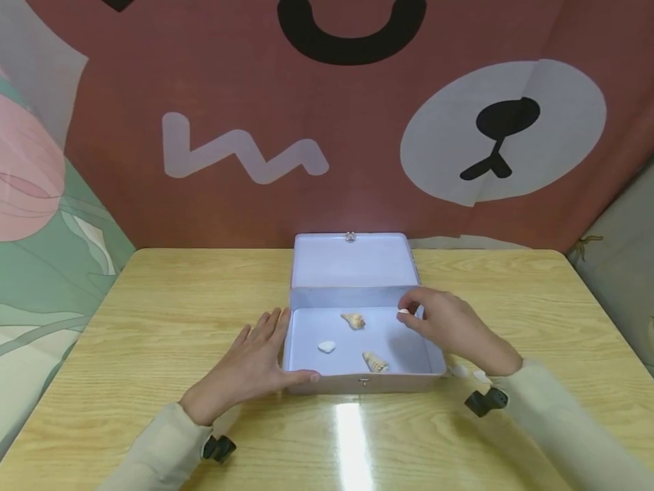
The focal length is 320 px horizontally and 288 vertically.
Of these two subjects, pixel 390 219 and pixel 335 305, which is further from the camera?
pixel 390 219

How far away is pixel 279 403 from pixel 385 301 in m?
0.266

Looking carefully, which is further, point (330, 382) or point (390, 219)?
point (390, 219)

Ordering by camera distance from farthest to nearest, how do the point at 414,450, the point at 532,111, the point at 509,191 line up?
the point at 509,191 > the point at 532,111 > the point at 414,450

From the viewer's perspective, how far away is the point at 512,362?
0.378 metres

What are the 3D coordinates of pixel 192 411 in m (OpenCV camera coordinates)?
(-0.154, 0.211, 0.373)

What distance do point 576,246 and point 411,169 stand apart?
46.3 cm

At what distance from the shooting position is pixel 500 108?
496 mm

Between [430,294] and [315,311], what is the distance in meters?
0.247

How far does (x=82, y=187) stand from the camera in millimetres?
591

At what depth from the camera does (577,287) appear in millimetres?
665

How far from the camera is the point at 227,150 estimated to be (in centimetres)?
55.6

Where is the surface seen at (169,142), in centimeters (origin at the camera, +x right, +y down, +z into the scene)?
(-26.2, -19.0, 54.5)

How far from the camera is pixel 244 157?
0.561 metres

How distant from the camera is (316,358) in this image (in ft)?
1.832

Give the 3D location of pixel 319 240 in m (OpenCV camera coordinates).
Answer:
(-0.017, -0.012, 0.718)

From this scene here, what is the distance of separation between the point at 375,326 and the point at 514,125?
0.448m

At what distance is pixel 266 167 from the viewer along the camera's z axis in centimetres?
57.3

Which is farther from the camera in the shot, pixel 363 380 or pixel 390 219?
pixel 390 219

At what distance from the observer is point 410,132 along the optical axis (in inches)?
20.92

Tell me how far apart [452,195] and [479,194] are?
5.3 centimetres

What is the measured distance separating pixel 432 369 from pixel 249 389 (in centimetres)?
30.4

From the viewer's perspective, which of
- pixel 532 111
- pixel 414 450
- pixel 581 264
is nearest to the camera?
pixel 414 450
